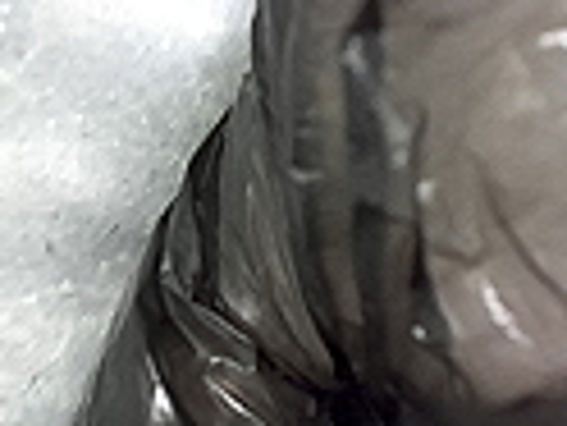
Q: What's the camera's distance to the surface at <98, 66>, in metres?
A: 0.157 metres.
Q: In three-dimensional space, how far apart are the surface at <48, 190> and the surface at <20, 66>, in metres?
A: 0.044 metres.
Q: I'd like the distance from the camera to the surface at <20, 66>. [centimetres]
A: 15.0 centimetres.
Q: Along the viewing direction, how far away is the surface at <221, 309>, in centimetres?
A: 14.1 centimetres.
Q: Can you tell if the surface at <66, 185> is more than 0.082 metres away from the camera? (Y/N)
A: Y.
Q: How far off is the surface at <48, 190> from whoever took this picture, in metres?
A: 0.153 metres.
